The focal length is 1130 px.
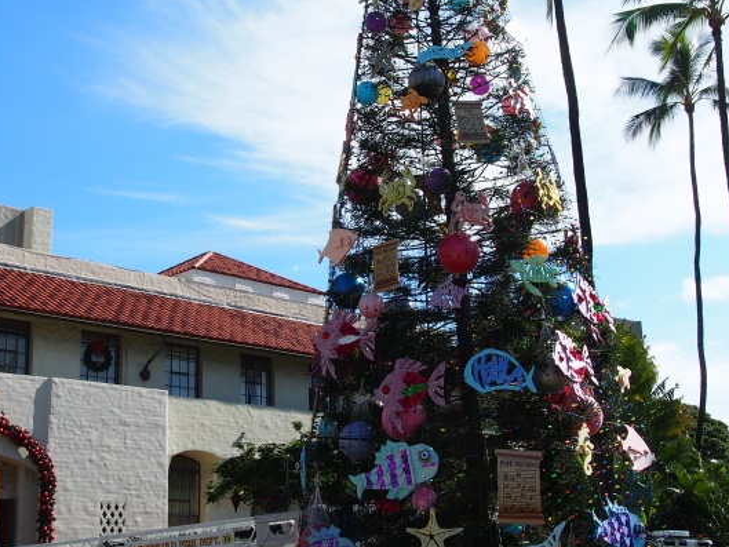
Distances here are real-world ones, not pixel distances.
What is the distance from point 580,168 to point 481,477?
1282cm

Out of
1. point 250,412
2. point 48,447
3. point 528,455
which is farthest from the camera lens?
point 250,412

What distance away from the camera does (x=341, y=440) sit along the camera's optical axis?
11.5 metres

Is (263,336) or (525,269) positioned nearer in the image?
(525,269)

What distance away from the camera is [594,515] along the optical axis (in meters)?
10.7

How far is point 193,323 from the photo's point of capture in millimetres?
30135

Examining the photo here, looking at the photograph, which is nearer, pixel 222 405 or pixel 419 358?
pixel 419 358

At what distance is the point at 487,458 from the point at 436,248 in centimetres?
221

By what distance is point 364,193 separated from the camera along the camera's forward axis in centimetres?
1208

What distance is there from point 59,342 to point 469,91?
1836cm

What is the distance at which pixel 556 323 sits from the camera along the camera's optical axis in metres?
11.3

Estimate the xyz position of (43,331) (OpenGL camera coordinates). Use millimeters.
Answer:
(-7820, -1406, -27692)

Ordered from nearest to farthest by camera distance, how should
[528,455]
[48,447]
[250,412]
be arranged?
[528,455], [48,447], [250,412]

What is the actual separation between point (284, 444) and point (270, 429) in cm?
92

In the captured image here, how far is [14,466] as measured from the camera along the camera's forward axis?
26690 millimetres

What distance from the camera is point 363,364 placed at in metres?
11.8

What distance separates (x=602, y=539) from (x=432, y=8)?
19.8 feet

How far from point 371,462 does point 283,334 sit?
21.2 metres

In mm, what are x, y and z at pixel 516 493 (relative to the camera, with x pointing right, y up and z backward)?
(1422, -2064, -10552)

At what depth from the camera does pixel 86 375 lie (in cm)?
2854

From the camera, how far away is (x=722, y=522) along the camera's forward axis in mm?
33209

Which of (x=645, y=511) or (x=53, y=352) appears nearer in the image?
(x=645, y=511)

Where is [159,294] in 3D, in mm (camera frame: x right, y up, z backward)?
(-5630, -563, -31086)
